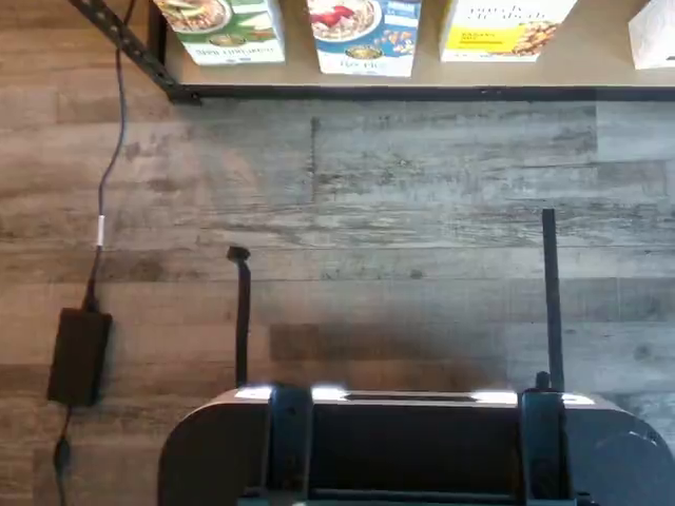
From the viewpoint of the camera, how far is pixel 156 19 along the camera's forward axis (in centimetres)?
86.6

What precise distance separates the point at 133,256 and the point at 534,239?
0.607 metres

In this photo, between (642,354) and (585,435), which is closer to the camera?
(585,435)

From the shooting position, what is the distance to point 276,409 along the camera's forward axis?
60.6cm

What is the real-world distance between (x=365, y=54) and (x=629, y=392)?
0.606 m

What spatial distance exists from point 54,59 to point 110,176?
0.207 meters

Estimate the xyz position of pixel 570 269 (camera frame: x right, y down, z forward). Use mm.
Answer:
(329, 7, 938)

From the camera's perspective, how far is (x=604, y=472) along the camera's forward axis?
61.4 centimetres

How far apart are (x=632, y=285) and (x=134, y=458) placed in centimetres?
78.3

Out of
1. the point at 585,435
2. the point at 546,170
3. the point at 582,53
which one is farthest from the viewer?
the point at 546,170

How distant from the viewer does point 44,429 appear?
977mm

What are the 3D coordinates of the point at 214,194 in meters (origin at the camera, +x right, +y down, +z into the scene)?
(-0.202, -0.107, 0.975)

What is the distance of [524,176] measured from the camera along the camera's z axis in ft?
3.112

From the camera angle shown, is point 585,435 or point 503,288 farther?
point 503,288

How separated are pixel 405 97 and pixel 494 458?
55.1cm

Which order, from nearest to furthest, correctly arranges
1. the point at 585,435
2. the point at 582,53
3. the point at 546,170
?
1. the point at 585,435
2. the point at 582,53
3. the point at 546,170

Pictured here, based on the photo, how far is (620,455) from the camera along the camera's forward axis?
0.614 meters

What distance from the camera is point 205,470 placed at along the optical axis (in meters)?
0.635

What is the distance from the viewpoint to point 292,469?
0.594 metres

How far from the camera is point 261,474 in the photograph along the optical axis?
621 millimetres

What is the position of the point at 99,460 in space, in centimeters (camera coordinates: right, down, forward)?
(-37.4, 29.6, 97.0)

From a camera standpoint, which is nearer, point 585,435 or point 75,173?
point 585,435

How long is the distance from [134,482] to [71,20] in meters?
0.720
